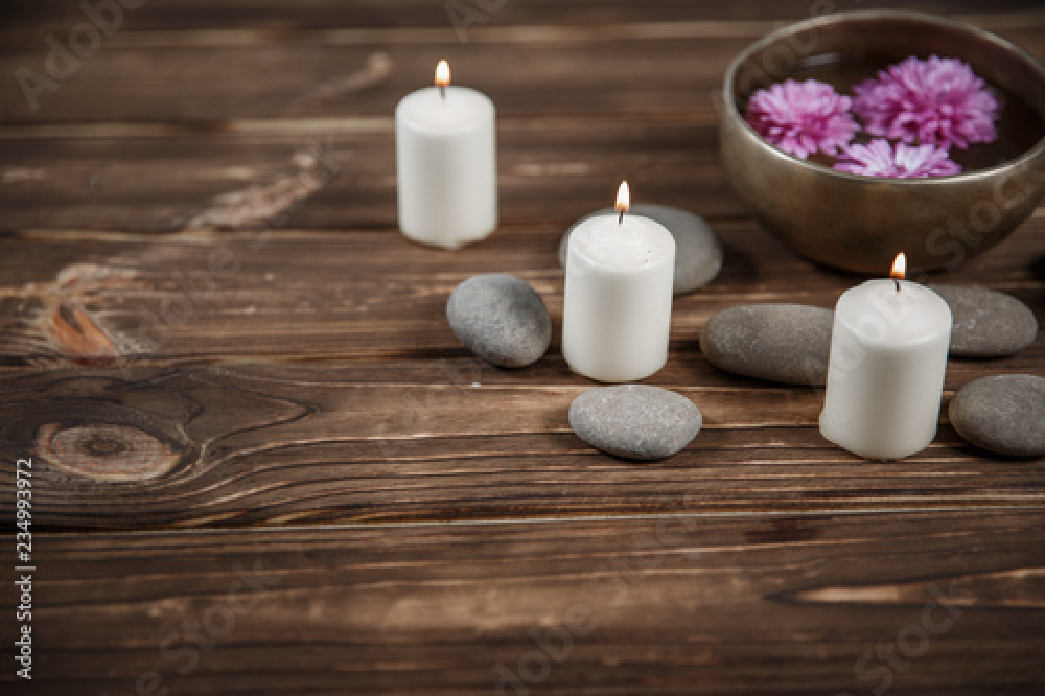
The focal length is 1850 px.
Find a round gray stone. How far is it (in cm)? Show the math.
Position in the image: (686, 243)
Opposite edges: (577, 220), (722, 258)
Apparent size = sqrt((722 - 577)**2 + (258 - 220)**2) = 150 px
Real size ~ 5.9 cm
Depth = focal length * real size / apparent size = 1850 * 5.9 / 150 = 72.8 cm
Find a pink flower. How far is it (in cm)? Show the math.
Position in the image: (929, 103)
Opposite edges: (855, 97), (997, 109)
Apparent size = sqrt((997 - 855)**2 + (109 - 97)**2) = 143 px
Real size ~ 5.6 cm
Depth = focal length * real size / apparent size = 1850 * 5.6 / 143 = 72.4 cm
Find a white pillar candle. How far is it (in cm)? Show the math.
Position in the image: (887, 368)
Opposite edges: (872, 458), (903, 258)
Apparent size = sqrt((903 - 872)**2 + (458 - 258)**2) = 202 px
Real size ~ 6.9 cm
Depth = focal length * real size / apparent size = 1850 * 6.9 / 202 = 63.2 cm
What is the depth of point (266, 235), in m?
0.763
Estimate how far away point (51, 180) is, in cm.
79.7
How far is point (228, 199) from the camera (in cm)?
78.5
